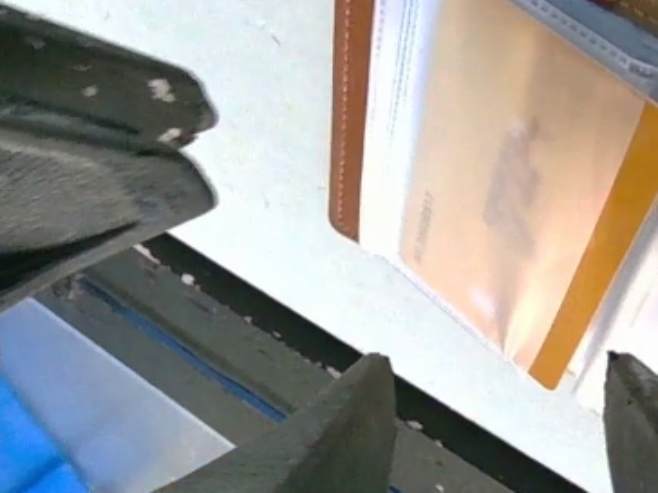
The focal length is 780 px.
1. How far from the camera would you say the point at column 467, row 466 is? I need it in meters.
approx. 0.265 m
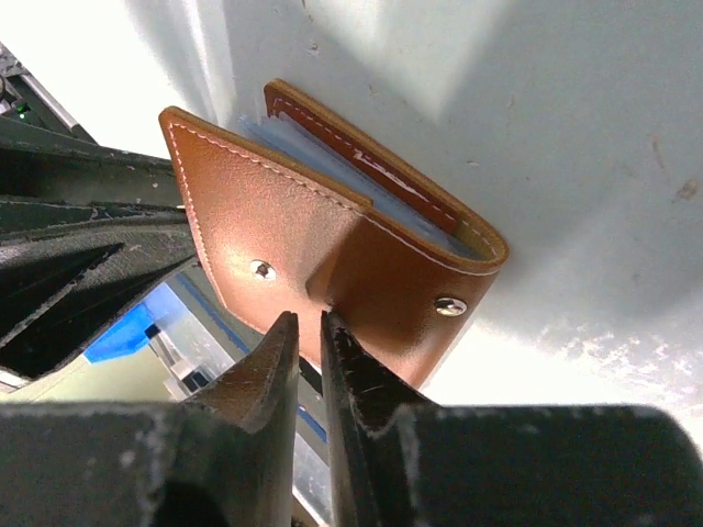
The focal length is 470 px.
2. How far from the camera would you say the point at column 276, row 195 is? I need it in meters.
approx. 0.110 m
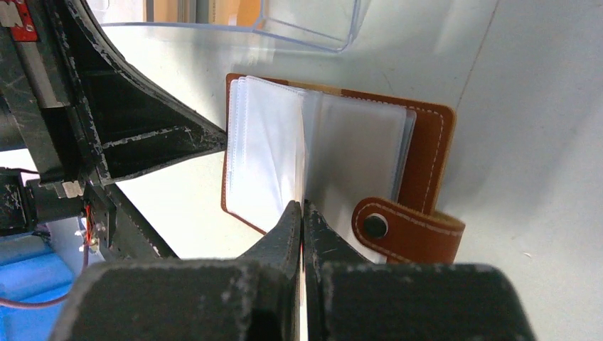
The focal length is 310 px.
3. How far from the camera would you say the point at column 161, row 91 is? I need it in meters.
approx. 0.184 m
